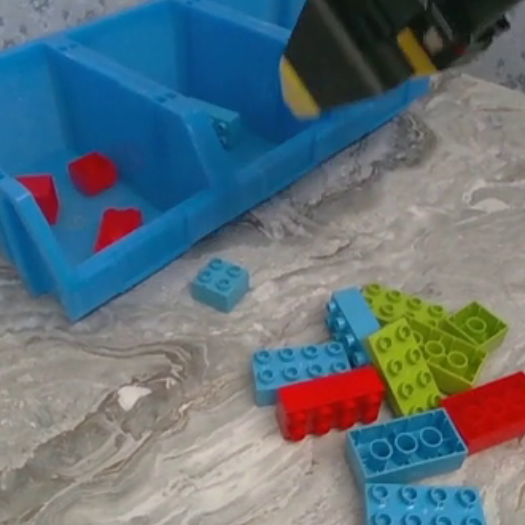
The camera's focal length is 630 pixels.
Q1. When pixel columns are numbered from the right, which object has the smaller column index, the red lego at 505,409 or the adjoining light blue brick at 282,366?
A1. the red lego

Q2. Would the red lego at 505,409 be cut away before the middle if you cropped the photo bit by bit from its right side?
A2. yes

